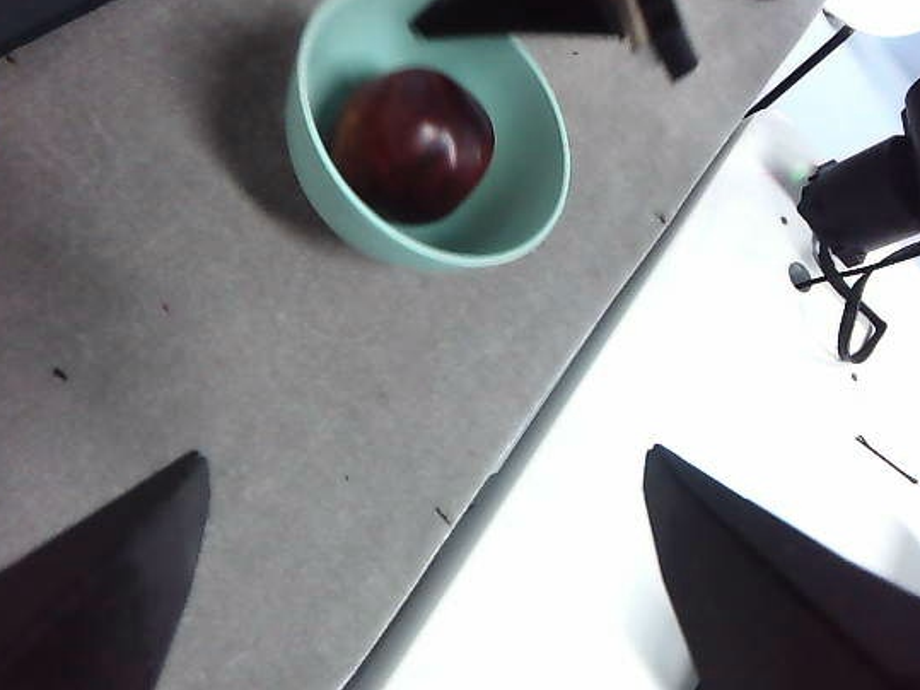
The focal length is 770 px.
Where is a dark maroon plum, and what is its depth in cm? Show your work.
Position in the image: (413, 140)
Endpoints: (359, 89), (465, 195)
Apparent size = √((465 − 359)² + (195 − 89)²) = 150 px
Real size ≈ 6.0 cm
Depth = focal length × real size / apparent size = 770 × 6.0 / 150 = 30.8 cm
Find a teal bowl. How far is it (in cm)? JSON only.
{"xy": [357, 38], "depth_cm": 32.0}
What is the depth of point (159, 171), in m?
0.309
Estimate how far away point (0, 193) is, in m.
0.278
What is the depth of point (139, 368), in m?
0.284
